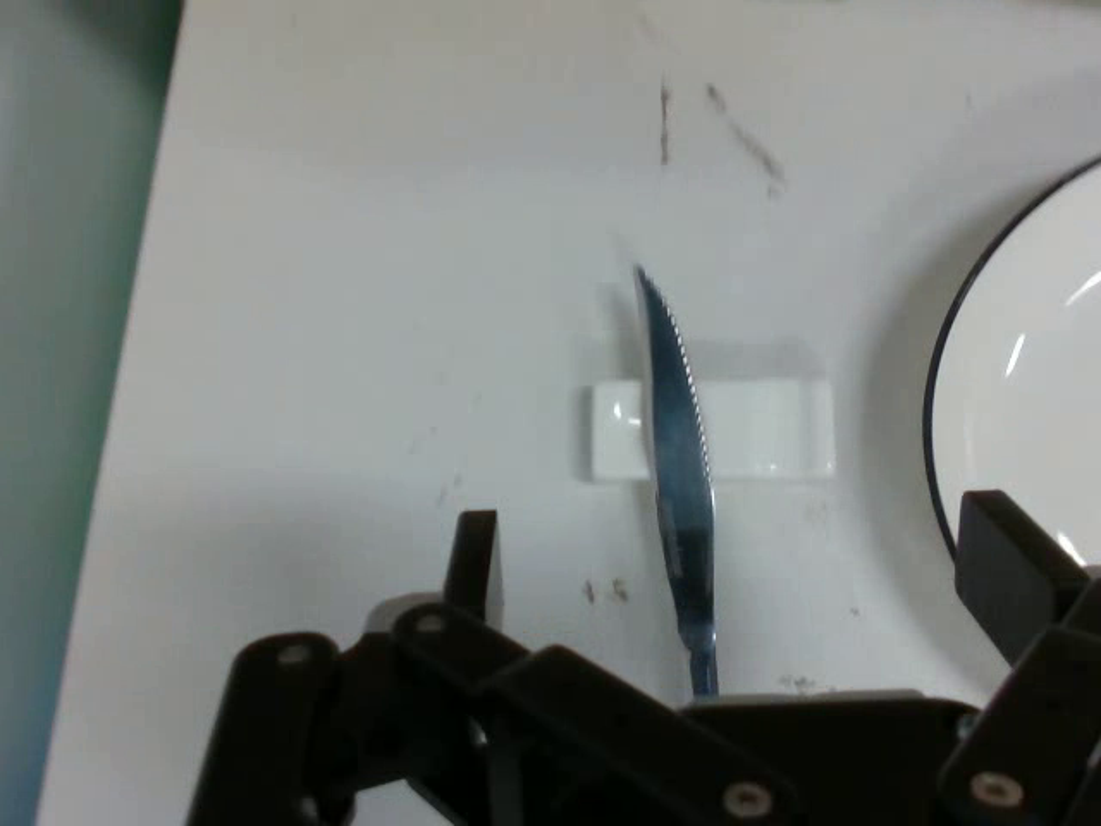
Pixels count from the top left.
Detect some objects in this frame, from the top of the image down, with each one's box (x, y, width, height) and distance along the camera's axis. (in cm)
1. white plate: [924, 162, 177, 402]; 30.5 cm
2. silver knife: [635, 267, 82, 430]; 31.0 cm
3. white plate: [588, 379, 248, 103]; 31.0 cm

